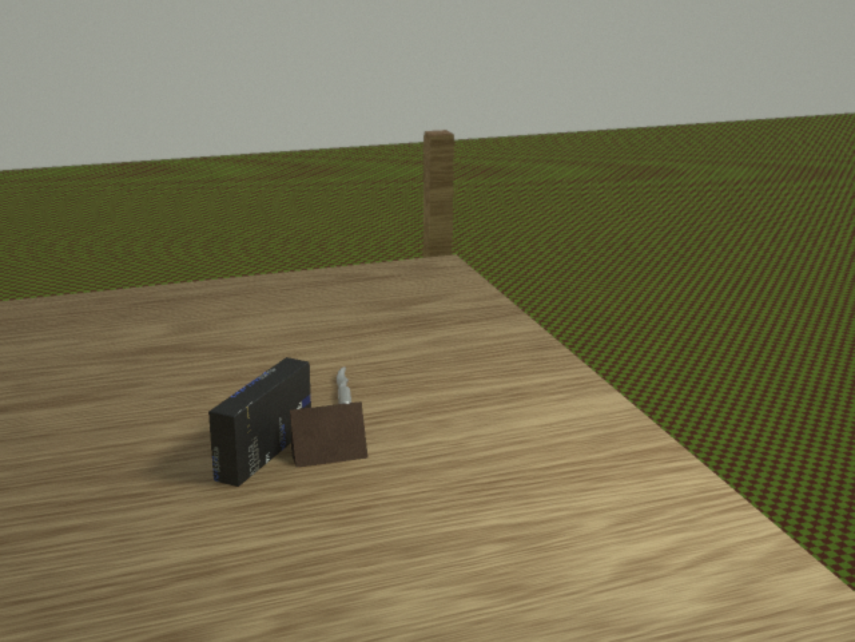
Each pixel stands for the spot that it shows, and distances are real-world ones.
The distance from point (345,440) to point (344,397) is 97 millimetres.
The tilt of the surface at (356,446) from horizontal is 63°.
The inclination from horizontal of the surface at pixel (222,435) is 90°.
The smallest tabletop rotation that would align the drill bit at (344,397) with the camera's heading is 7°.
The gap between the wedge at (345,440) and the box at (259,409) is 12 millimetres.
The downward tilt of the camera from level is 22°.
